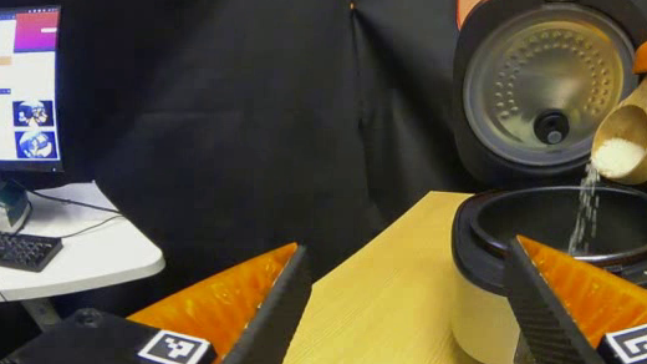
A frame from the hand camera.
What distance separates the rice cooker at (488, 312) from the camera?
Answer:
Roughly 26.6 centimetres from the viewpoint.
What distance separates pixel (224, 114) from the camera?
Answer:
Roughly 88.0 centimetres from the viewpoint.
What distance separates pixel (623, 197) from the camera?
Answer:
Roughly 32.2 centimetres from the viewpoint.
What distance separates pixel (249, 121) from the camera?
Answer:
Roughly 91.0 centimetres from the viewpoint.
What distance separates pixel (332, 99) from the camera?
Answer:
Roughly 99.2 centimetres from the viewpoint.
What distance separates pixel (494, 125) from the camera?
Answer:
Roughly 39.1 centimetres from the viewpoint.
